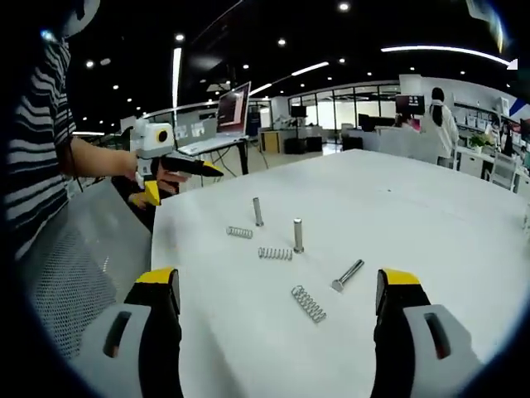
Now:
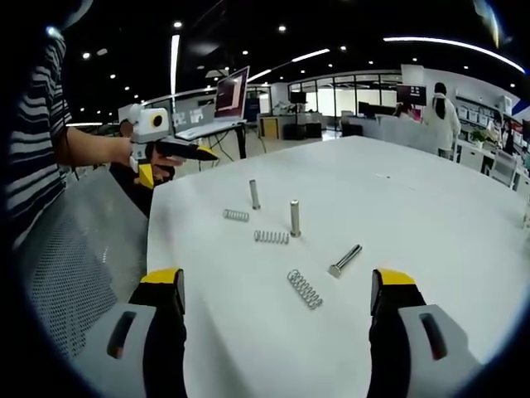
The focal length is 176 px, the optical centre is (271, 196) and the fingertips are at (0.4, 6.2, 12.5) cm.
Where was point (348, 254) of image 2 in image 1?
[350, 269]
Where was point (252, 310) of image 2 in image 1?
[257, 325]
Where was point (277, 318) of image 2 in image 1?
[282, 332]
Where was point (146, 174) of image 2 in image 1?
[151, 191]
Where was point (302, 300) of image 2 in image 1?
[306, 314]
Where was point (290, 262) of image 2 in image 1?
[294, 278]
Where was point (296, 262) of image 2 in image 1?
[299, 278]
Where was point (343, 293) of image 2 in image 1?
[346, 307]
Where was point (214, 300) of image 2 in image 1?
[218, 315]
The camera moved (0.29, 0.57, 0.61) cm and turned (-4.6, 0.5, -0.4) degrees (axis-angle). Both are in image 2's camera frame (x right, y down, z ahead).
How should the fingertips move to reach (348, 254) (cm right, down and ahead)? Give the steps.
In image 1: (350, 269)
Lens distortion: too large to triangulate
Estimated depth ≈ 20.3 cm
Right of the camera ≈ 9.9 cm
Down from the camera ≈ 7.5 cm
Offset = (right, down, depth) − fingertips = (9.9, 7.5, 20.3) − (0.4, 6.2, 12.5) = (9.5, 1.3, 7.8) cm
Would the fingertips close on that exact spot? no
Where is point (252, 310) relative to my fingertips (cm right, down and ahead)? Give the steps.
In image 1: (257, 325)
Lens distortion: too large to triangulate
Estimated depth ≈ 15.6 cm
Right of the camera ≈ -2.1 cm
Down from the camera ≈ 12.0 cm
Offset = (right, down, depth) − fingertips = (-2.1, 12.0, 15.6) − (0.4, 6.2, 12.5) = (-2.5, 5.8, 3.1) cm
Would the fingertips close on that exact spot? no
